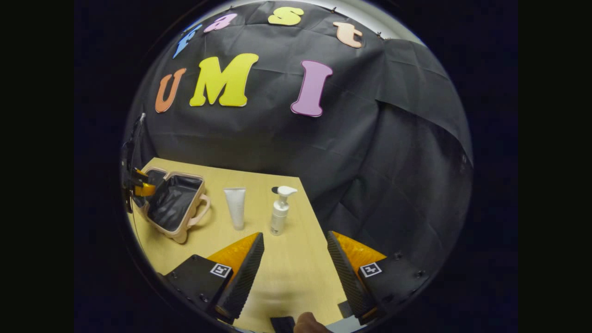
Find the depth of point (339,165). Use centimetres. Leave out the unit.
89.8

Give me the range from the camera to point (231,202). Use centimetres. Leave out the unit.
38.5

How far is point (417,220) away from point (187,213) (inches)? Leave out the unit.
37.5

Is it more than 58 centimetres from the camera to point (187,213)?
no

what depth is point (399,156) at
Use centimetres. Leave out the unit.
66.2

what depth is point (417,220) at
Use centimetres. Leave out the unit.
53.3

